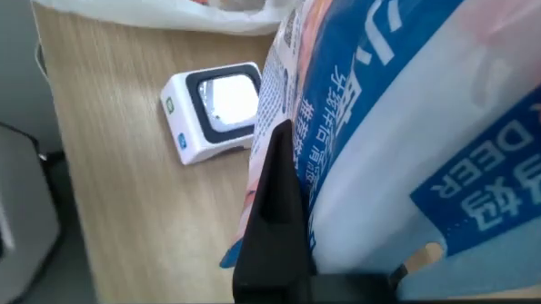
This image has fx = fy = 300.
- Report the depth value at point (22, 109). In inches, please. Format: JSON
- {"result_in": 33.6}
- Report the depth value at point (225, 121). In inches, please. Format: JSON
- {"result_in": 12.7}
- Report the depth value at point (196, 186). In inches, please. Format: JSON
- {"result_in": 13.5}
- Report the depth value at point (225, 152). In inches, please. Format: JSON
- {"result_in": 14.7}
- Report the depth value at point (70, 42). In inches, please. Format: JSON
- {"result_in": 12.5}
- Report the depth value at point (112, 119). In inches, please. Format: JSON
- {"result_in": 12.5}
